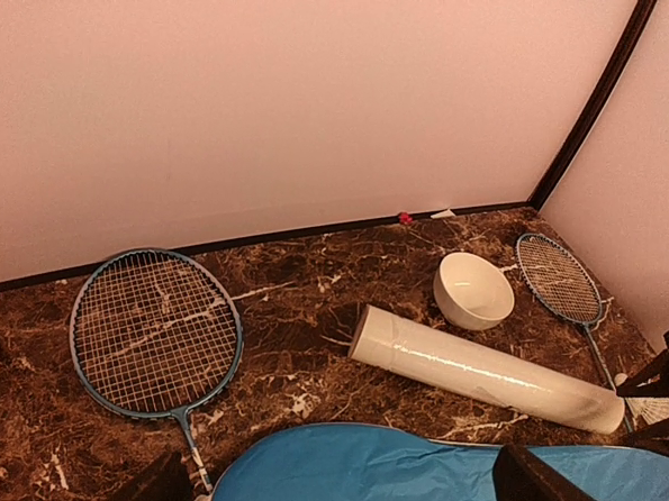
As the wrist camera sees it, which direction, right or left, brings the gripper toward contact with the long white tube? Return JSON. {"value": "right"}
Would telling the robot to swing its gripper leftward in the camera frame send it toward it or away from it, with respect to the long white tube? Return JSON. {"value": "away from it"}
